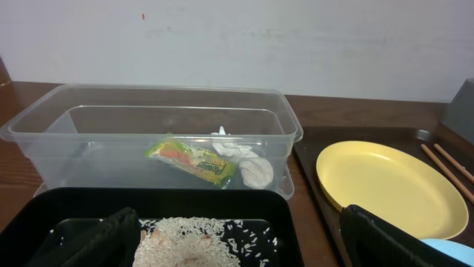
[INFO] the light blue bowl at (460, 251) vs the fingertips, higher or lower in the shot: lower
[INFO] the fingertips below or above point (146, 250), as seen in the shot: above
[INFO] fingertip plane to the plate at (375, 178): 22.1 centimetres
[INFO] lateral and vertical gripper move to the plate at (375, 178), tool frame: right 20.4 centimetres, down 14.4 centimetres
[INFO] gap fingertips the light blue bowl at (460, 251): 24.8 centimetres
